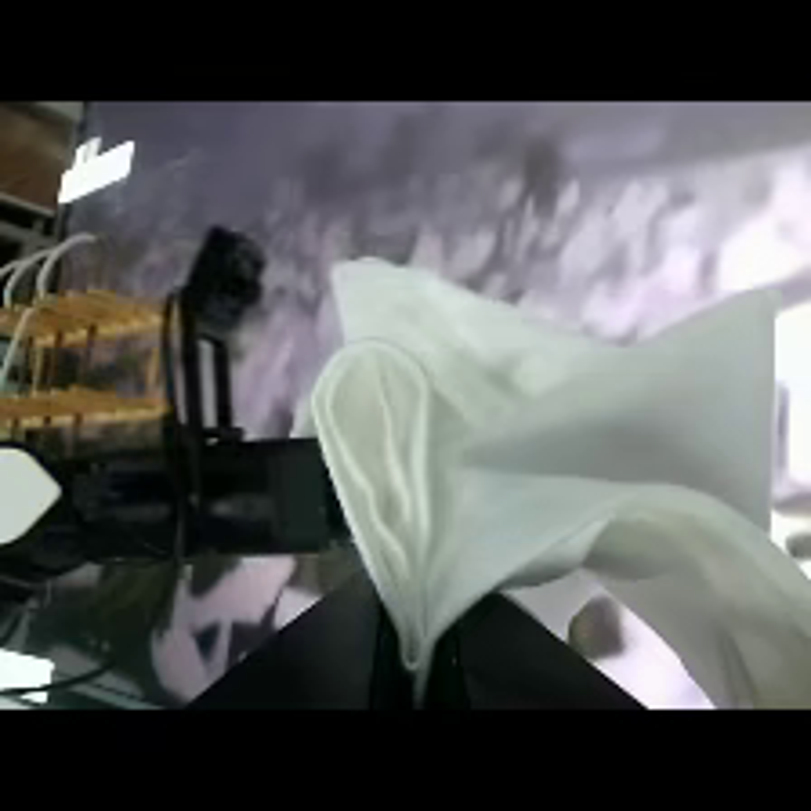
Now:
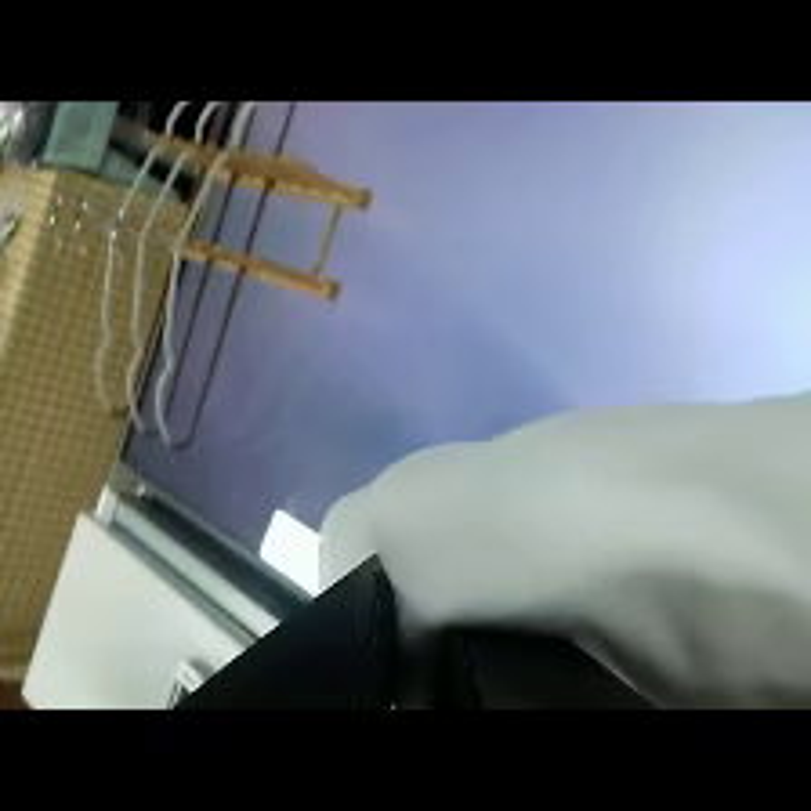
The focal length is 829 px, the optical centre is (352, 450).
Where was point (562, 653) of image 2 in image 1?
on the gripper
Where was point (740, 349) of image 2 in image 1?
[554, 294]
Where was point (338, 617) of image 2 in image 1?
on the gripper
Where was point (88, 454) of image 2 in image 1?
out of view
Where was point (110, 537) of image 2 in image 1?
out of view
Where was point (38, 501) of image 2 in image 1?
out of view
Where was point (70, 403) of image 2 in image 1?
out of view
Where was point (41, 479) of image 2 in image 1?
out of view
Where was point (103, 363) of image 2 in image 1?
out of view
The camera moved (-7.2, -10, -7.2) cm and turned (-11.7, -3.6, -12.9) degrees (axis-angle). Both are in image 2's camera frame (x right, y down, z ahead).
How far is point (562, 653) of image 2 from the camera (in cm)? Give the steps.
Same point in image 1: it moves with the camera, so can't triangulate
Depth ≈ 11.4 cm
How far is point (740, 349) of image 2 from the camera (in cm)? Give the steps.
Same point in image 1: (554, 294)
Lens distortion: small
Corrected for the turn = (554, 294) rotated by (11.7, 3.6, 12.9) degrees = (675, 166)
Parallax in y = 166 - 349 = -183 px
Pixels from centre = 166 - 450 = -284 px
Depth = (focal length · move down - pixels from centre · move ahead) / parallax = (829 · (-10) - (-284) · (-7.2)) / (-183) = (-8290 - 2044.8) / (-183) = -10334.8 / (-183) = 56.5 cm
